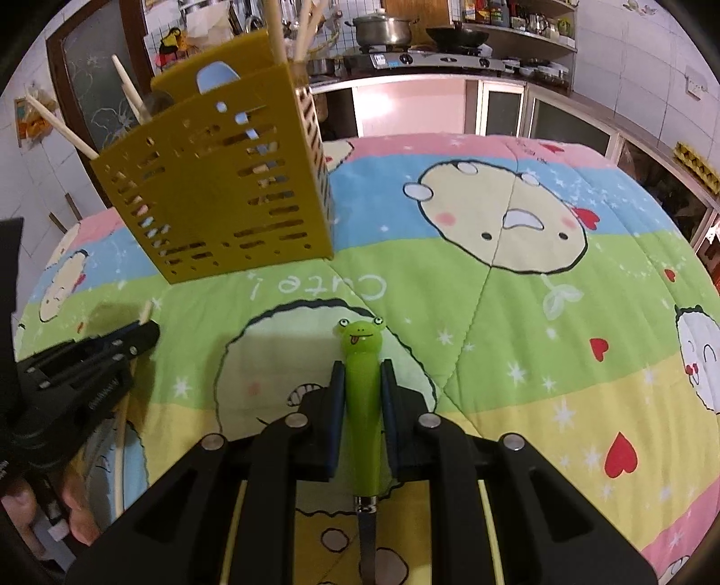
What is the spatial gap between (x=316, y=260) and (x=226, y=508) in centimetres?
16.1

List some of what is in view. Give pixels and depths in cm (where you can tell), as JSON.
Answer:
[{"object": "metal shaft", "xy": [367, 540]}, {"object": "pale blue utensil", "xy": [216, 78], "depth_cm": 13.3}]

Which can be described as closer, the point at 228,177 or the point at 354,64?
the point at 228,177

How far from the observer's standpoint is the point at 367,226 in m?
0.20

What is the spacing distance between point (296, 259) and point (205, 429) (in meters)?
0.13

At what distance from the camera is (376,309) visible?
0.509ft

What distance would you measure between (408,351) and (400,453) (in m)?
0.07

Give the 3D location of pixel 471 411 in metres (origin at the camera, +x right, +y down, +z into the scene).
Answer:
(0.051, 0.054, 0.114)

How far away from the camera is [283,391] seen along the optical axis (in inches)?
5.13

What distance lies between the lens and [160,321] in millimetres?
172

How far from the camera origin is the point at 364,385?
106 millimetres

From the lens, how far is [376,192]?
223 millimetres

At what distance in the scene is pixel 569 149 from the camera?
0.26 m

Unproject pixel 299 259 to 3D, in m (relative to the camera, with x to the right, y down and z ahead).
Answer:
(-0.043, -0.025, 0.192)

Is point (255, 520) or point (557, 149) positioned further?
point (557, 149)

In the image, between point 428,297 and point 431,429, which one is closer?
point 431,429

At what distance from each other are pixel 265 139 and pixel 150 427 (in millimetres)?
183

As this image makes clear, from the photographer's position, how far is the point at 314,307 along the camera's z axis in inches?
6.32
